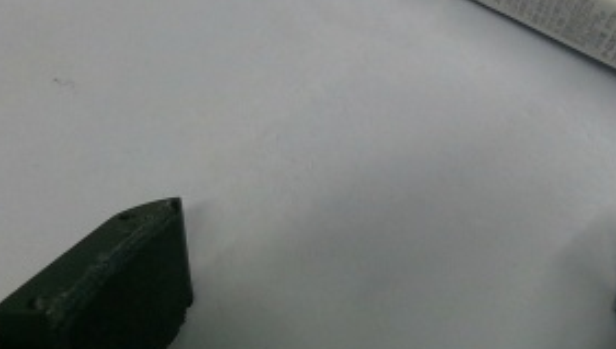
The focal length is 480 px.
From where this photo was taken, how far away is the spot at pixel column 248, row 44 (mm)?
135mm.
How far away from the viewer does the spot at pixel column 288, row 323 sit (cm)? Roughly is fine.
10cm.
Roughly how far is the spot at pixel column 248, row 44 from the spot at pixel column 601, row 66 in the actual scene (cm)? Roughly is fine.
10cm.
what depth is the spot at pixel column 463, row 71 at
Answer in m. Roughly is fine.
0.12m.
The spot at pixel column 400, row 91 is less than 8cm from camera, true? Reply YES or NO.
NO.
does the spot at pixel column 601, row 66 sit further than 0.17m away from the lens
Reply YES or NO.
NO.
